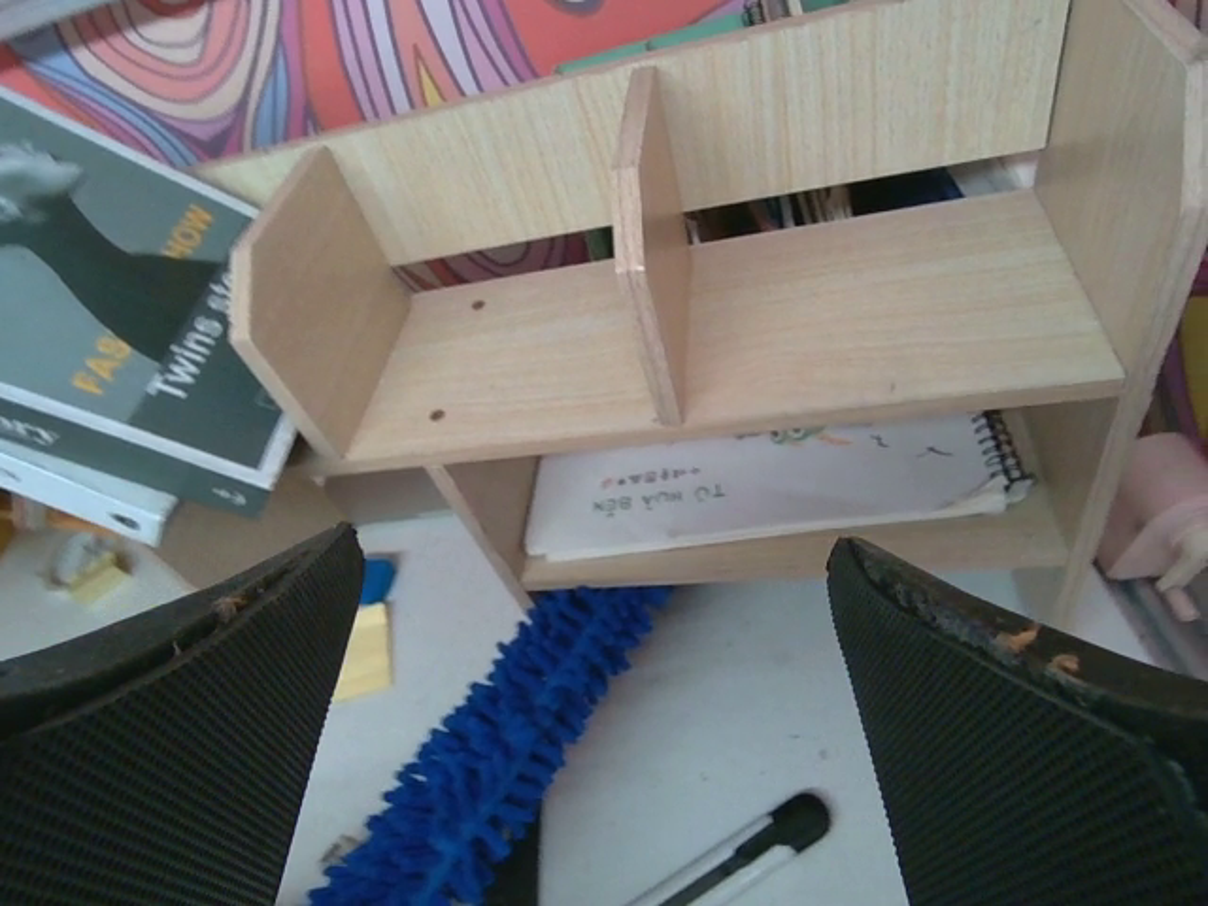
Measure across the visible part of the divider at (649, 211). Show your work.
Actual span ≈ 16.8 cm
Endpoints: (640, 69), (663, 423)
Span in pixels = √((663 − 640)² + (423 − 69)²) = 355 px
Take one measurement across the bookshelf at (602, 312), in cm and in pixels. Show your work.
Actual span ≈ 38.8 cm
Endpoints: (233, 312), (1178, 312)
Span in pixels = 1178 − 233 = 945 px
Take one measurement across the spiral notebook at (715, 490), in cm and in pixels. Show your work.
Actual span ≈ 29.2 cm
Endpoints: (530, 511), (1018, 458)
Span in pixels = √((1018 − 530)² + (511 − 458)²) = 491 px
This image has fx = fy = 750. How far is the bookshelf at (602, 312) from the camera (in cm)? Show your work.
Depth = focal length × actual span ÷ span in pixels = 750 × 38.8 ÷ 945 = 30.8 cm
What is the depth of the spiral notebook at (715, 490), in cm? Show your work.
Depth = focal length × actual span ÷ span in pixels = 750 × 29.2 ÷ 491 = 44.6 cm
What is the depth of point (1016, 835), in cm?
8.3
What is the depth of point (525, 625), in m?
0.480
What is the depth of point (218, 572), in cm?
55.6
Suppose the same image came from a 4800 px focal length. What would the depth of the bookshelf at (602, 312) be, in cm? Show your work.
Depth = focal length × actual span ÷ span in pixels = 4800 × 38.8 ÷ 945 = 197.1 cm
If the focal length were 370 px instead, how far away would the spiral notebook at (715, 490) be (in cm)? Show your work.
Depth = focal length × actual span ÷ span in pixels = 370 × 29.2 ÷ 491 = 22.0 cm
